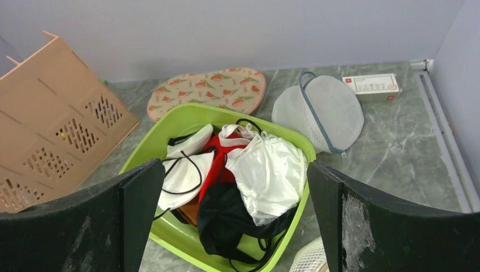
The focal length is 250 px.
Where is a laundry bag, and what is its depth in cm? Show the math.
Pixel: (317, 109)
Edges: (287, 88), (357, 136)
Apparent span = sqrt((357 - 287)^2 + (136 - 88)^2) = 85 px
Real span ≈ 17.7 cm
Distance from the camera = focal length * real span / apparent span = 250 * 17.7 / 85 = 52.1 cm
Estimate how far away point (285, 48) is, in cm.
62.8
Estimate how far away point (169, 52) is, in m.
0.689
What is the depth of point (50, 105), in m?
0.501
